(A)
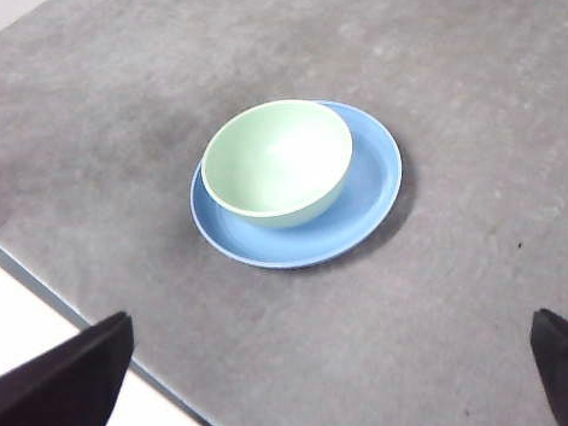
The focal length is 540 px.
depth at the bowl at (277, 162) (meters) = 0.538
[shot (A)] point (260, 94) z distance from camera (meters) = 0.625
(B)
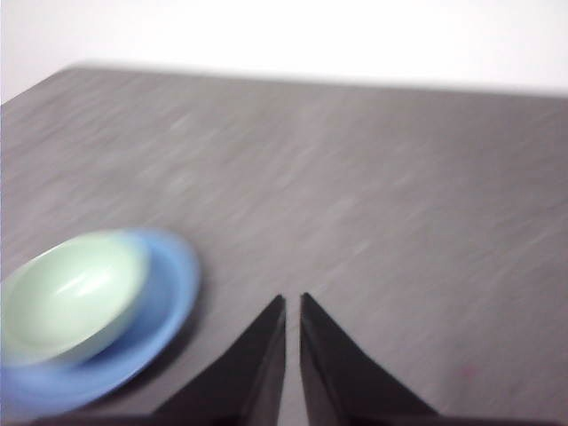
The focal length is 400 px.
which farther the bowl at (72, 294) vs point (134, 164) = point (134, 164)
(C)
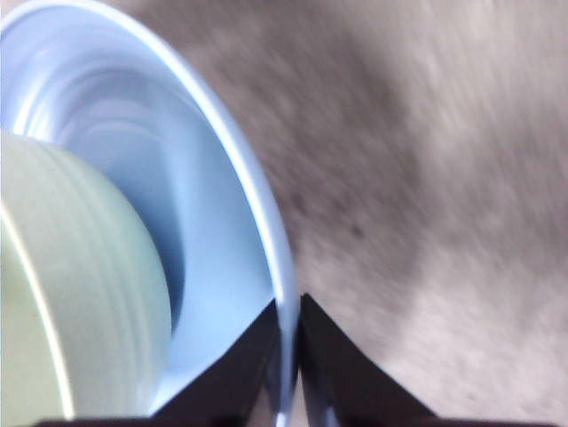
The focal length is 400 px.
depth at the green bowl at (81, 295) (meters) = 0.104
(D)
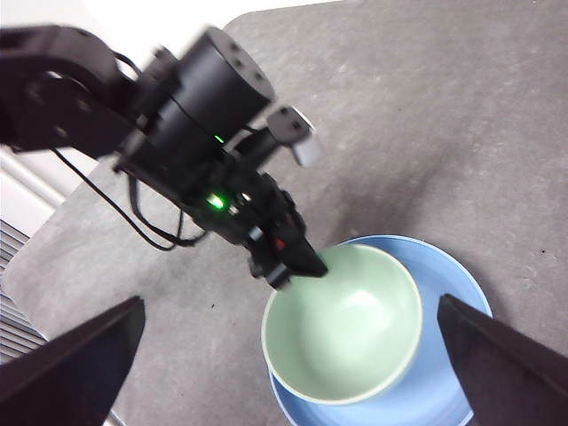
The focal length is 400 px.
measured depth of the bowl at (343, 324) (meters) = 0.365
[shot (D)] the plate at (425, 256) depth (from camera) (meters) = 0.378
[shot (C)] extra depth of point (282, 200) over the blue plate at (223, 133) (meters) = 0.045
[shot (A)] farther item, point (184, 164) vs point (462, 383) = point (184, 164)
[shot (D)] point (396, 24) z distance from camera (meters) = 0.667
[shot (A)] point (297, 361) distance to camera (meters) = 0.428
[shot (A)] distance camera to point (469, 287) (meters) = 0.430
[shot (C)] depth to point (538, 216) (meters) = 0.116
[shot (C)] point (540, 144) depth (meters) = 0.113
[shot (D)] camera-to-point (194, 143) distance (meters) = 0.257
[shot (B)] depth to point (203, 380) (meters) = 0.077
